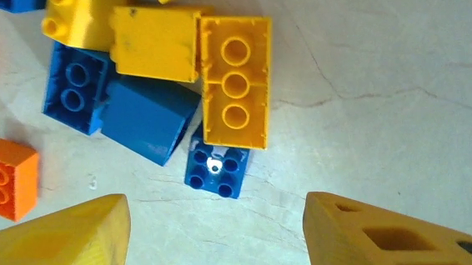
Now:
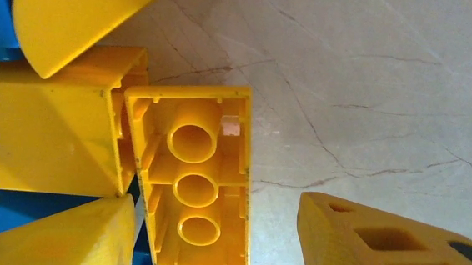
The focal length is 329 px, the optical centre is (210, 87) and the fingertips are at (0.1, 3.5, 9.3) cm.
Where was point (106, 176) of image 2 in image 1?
[186, 67]
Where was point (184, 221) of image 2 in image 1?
[227, 109]
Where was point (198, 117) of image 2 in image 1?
[240, 35]
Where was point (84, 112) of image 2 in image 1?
[180, 26]
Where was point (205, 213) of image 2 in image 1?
[240, 104]
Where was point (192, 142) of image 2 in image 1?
[235, 53]
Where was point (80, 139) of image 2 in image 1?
[175, 43]
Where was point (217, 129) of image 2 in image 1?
[250, 44]
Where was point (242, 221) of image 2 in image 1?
[263, 109]
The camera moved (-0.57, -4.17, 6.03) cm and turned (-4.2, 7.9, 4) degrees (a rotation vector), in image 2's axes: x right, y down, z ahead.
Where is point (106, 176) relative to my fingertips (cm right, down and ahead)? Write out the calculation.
Same point in image 1: (186, 67)
Lens distortion: small
With the camera's turn undone = (186, 67) rotated by (4.2, -7.9, -4) degrees = (137, 45)
Parallax in y = 45 - 176 = -131 px
Pixels from centre = 45 - 87 = -42 px
Depth = (focal length × move down - pixels from centre × move ahead) / parallax = (329 × (-4.17) - (-42) × 6.03) / (-131) = (-1371.93 - (-253.26)) / (-131) = -1118.67 / (-131) = 8.5 cm
Right of the camera = (x - centre x) × depth / focal length = (106 - 210) × 8.5 / 329 = -2.7 cm
Down from the camera = (y - centre y) × depth / focal length = (176 - 87) × 8.5 / 329 = 2.3 cm
Offset = (right, down, depth) - fingertips = (-2.7, 2.3, 8.5) - (0.1, 3.5, 9.3) = (-2.8, -1.2, -0.8) cm
Is that point where the fingertips would close? maybe
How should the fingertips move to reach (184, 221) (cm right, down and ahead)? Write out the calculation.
Same point in image 1: (227, 109)
Lens distortion: small
With the camera's turn undone = (227, 109) rotated by (4.2, -7.9, -4) degrees = (182, 85)
Parallax in y = 85 - 221 = -136 px
Pixels from centre = 85 - 87 = -2 px
Depth = (focal length × move down - pixels from centre × move ahead) / parallax = (329 × (-4.17) - (-2) × 6.03) / (-136) = (-1371.93 - (-12.06)) / (-136) = -1359.87 / (-136) = 10.0 cm
Right of the camera = (x - centre x) × depth / focal length = (184 - 210) × 10.0 / 329 = -0.8 cm
Down from the camera = (y - centre y) × depth / focal length = (221 - 87) × 10.0 / 329 = 4.1 cm
Offset = (right, down, depth) - fingertips = (-0.8, 4.1, 10.0) - (0.1, 3.5, 9.3) = (-0.9, 0.6, 0.7) cm
Is that point where the fingertips would close? yes
